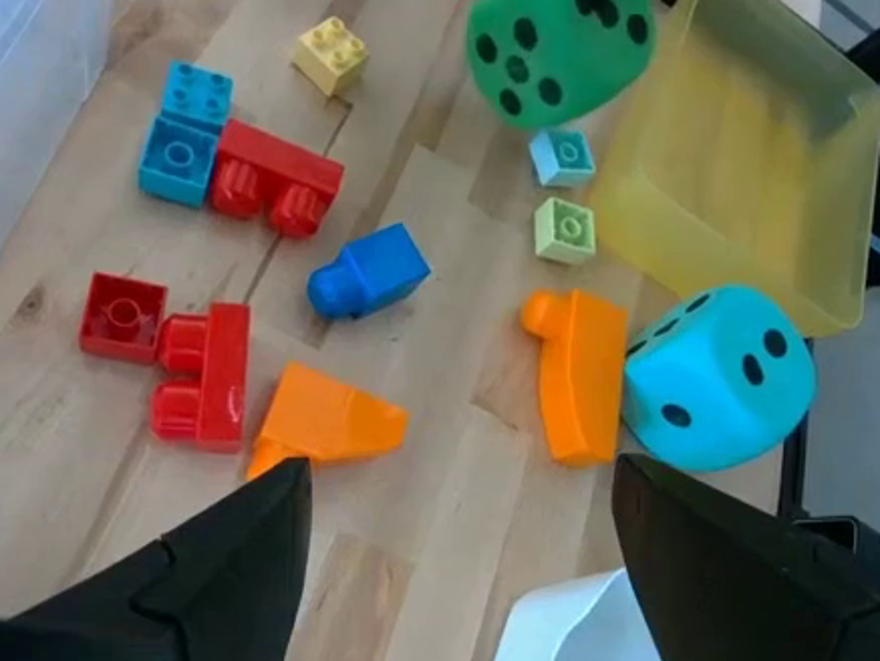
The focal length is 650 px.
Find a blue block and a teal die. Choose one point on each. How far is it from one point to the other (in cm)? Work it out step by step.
Blue block: pixel (377, 271), depth ~ 33.1 cm
Teal die: pixel (717, 393), depth ~ 34.0 cm
Difference across the image ~ 18.8 cm
Depth difference = 34.0 - 33.1 = 0.9 cm
Distance = sqrt(difference across the image**2 + depth difference**2) = sqrt(18.8**2 + 0.9**2) = 18.8 cm
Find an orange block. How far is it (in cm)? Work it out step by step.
Location: (574, 321)
Opposite edges: (574, 291), (574, 464)
Apparent size = 464 - 291 = 173 px
Actual size ~ 9.9 cm
Depth = focal length * actual size / apparent size = 650 * 9.9 / 173 = 37.2 cm
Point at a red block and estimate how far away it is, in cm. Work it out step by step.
Location: (270, 170)
Opposite edges: (216, 160), (327, 208)
Apparent size = sqrt((327 - 216)**2 + (208 - 160)**2) = 121 px
Actual size ~ 5.9 cm
Depth = focal length * actual size / apparent size = 650 * 5.9 / 121 = 31.7 cm
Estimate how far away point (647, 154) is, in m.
0.480
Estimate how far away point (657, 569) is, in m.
0.091
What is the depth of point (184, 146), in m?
0.320
